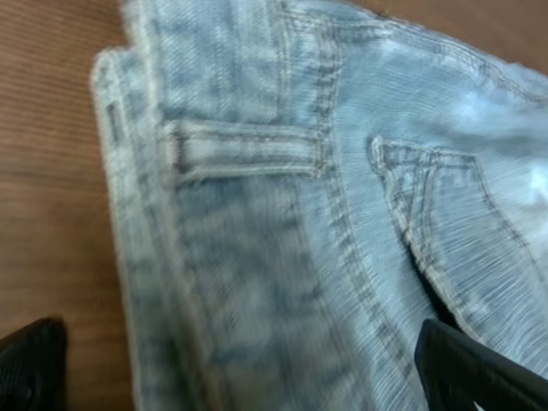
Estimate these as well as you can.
### Less than 4 centimeters from the camera: is that where the surface at <6, 323> is? (Y/N)
N.

### Guess how far the surface at <3, 340> is from the lens. Report lengths in cm.
Roughly 7.3 centimeters.

### please estimate depth for the surface at <32, 215>
Report lengths in cm.
Roughly 9.4 centimeters.

### What depth does the camera see the surface at <113, 389> at? Report lengths in cm.
Roughly 10.3 centimeters.

### Estimate the camera's range to the surface at <21, 86>. Report lengths in cm.
Roughly 9.5 centimeters.

### Estimate the distance between the camera and the surface at <39, 96>. Report lengths in cm.
Roughly 9.8 centimeters.

### Where along the depth axis is the surface at <83, 263>, counting from the camera? Report lengths in cm.
Roughly 10.1 centimeters.

